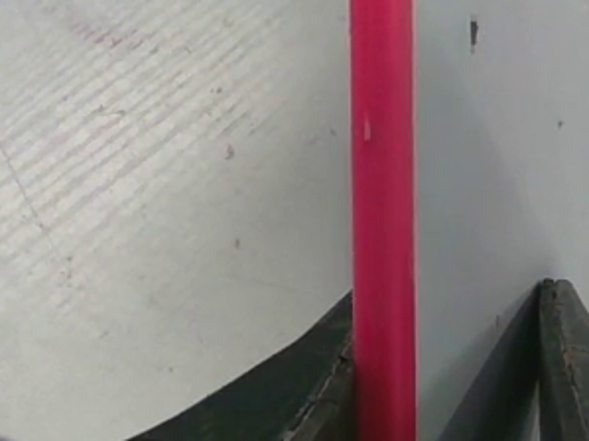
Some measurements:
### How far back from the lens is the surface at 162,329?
331 millimeters

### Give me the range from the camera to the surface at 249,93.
323 millimeters

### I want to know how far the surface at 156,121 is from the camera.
323 millimeters

